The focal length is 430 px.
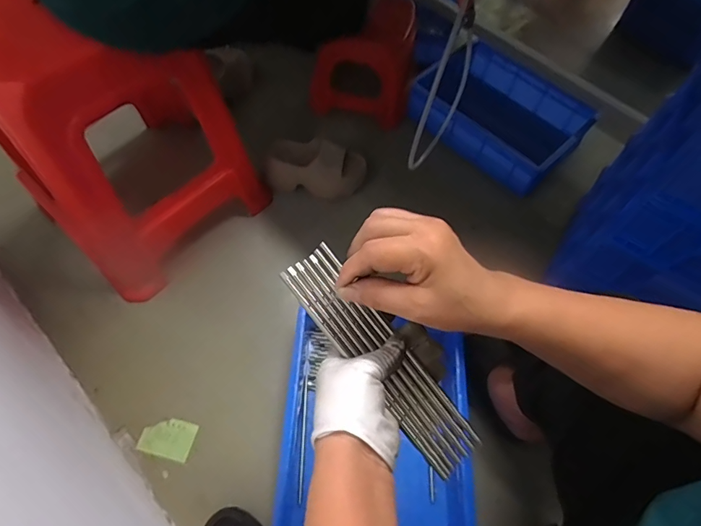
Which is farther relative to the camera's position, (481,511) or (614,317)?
(481,511)

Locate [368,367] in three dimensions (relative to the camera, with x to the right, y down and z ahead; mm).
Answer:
(14, 81, 334)

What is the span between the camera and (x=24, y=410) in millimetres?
572

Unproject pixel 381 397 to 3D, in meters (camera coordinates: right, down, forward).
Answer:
(0.023, 0.101, 0.326)

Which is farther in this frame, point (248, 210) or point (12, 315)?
point (248, 210)

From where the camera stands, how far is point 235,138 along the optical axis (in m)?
0.842

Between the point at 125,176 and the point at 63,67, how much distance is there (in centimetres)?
60.1

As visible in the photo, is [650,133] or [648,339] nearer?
[648,339]

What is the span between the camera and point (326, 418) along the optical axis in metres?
0.310

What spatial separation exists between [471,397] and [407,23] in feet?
3.061

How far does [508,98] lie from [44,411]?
1309mm

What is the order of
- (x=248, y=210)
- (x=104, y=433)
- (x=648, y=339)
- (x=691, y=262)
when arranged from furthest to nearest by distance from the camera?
(x=248, y=210) > (x=104, y=433) > (x=691, y=262) > (x=648, y=339)

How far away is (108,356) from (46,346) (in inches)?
4.26

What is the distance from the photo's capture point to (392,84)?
1.069m

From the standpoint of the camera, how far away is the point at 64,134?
60.9cm

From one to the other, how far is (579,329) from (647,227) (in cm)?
37.4

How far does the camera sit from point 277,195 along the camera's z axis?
1016mm

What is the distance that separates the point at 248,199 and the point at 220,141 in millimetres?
156

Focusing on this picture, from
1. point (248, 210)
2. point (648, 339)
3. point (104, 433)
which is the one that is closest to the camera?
point (648, 339)

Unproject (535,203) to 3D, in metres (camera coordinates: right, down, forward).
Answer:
(0.471, -0.152, 1.102)

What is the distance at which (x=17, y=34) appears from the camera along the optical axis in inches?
21.92

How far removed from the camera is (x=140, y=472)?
74.2 centimetres

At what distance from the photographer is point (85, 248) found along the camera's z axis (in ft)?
2.643
